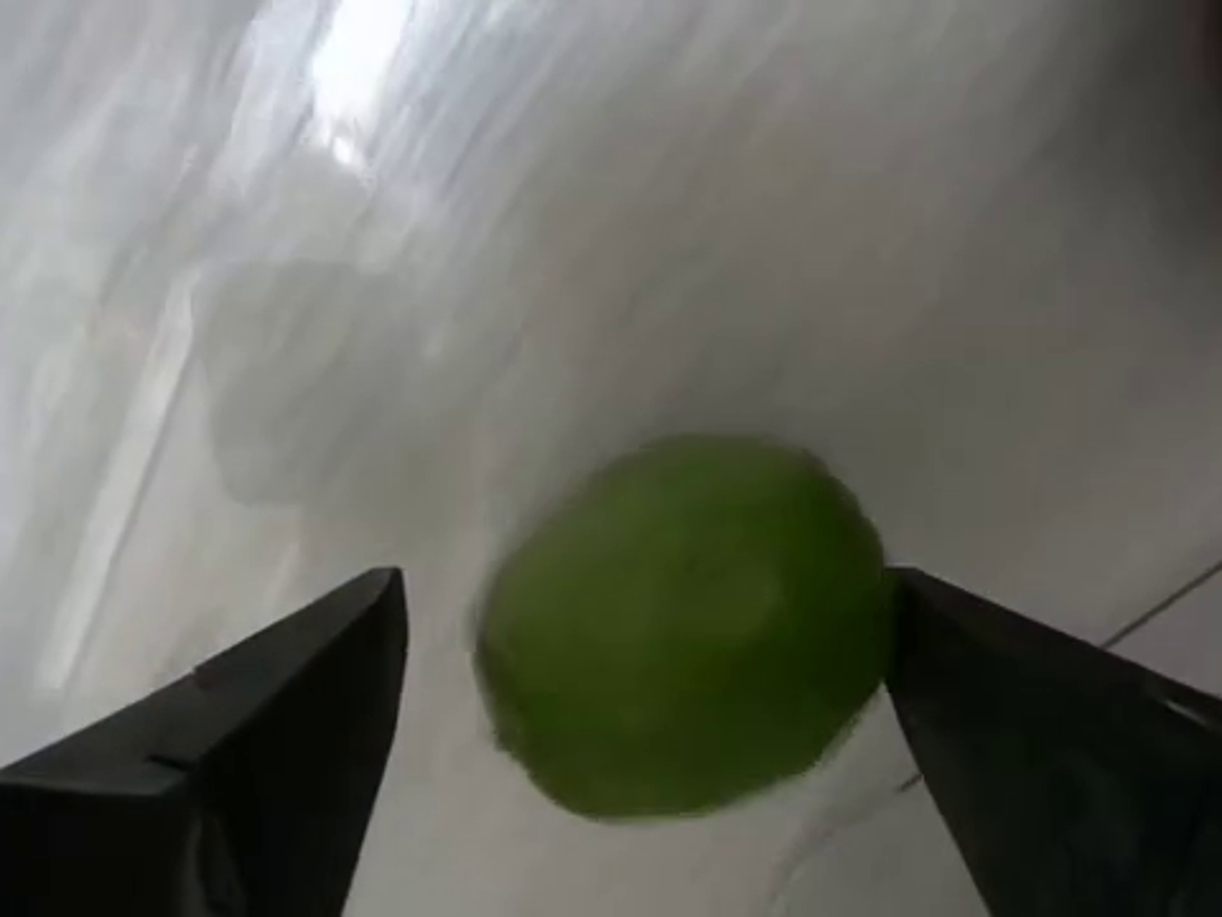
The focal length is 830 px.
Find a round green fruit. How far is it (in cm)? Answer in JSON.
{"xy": [686, 625], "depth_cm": 10.5}
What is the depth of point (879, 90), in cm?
11.2
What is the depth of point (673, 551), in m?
0.109
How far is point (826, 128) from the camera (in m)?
0.113
